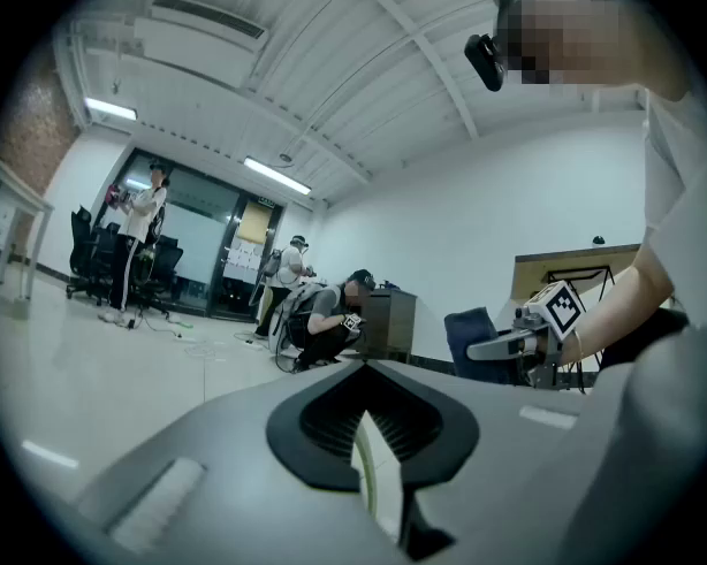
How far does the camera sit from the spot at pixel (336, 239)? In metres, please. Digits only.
3.122
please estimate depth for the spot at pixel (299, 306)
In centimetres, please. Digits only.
129.6
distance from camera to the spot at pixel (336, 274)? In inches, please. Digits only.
112.9
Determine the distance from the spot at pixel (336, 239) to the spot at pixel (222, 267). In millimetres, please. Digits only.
2219
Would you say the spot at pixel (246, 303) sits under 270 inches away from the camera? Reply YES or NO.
YES
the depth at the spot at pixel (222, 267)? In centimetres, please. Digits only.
282.7
